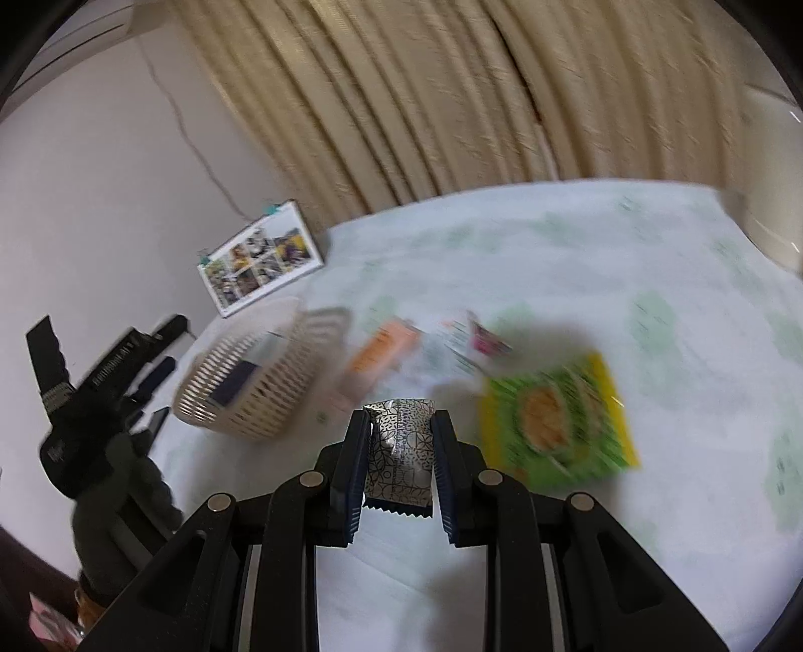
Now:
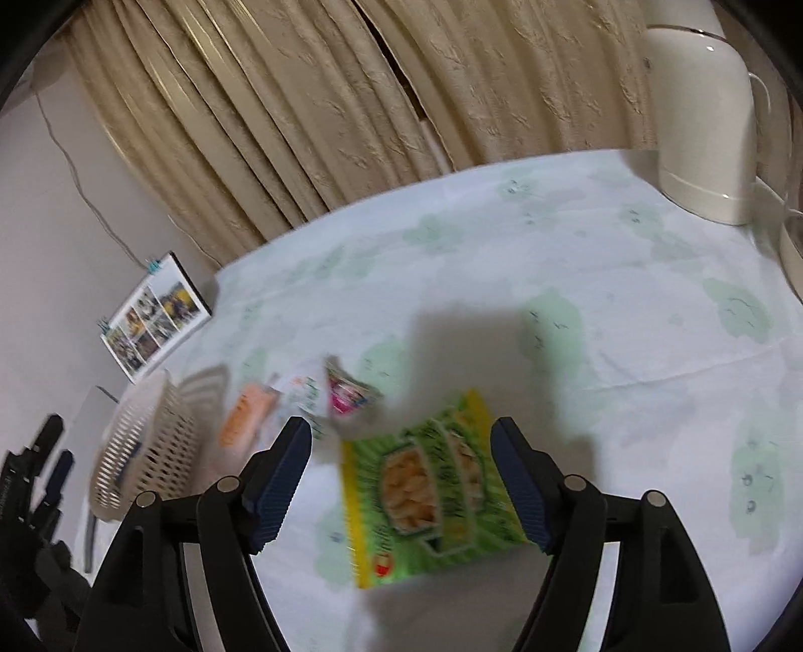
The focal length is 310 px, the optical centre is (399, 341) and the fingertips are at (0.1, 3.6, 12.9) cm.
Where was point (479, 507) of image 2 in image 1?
[603, 438]
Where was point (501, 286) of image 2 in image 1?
[615, 282]
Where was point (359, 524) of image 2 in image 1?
[494, 443]
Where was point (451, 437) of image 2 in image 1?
[582, 383]
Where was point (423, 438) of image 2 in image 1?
[558, 380]
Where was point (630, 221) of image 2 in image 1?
[718, 252]
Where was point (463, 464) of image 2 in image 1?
[591, 404]
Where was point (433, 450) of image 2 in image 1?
[567, 391]
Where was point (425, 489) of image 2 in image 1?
[558, 419]
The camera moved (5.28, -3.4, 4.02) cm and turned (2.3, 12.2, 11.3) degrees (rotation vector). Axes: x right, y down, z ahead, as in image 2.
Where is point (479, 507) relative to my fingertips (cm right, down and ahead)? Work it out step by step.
Match in image 1: (603, 438)
Lens distortion: too large to triangulate
Depth: about 11.9 cm
Right of the camera: about 3.5 cm
Down from the camera: about 7.3 cm
From the fingertips = (right, down, depth) - fingertips = (3.5, 7.3, 11.9) - (0.1, 3.6, 12.9) = (3.4, 3.7, -1.0) cm
Between the fingers? no
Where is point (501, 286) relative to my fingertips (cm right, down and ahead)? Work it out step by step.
Match in image 1: (615, 282)
Lens distortion: too large to triangulate
Depth: about 22.0 cm
Right of the camera: about 7.6 cm
Down from the camera: about -4.1 cm
From the fingertips = (right, down, depth) - fingertips = (7.6, -4.1, 22.0) - (0.1, 3.6, 12.9) = (7.5, -7.7, 9.1) cm
Between the fingers? no
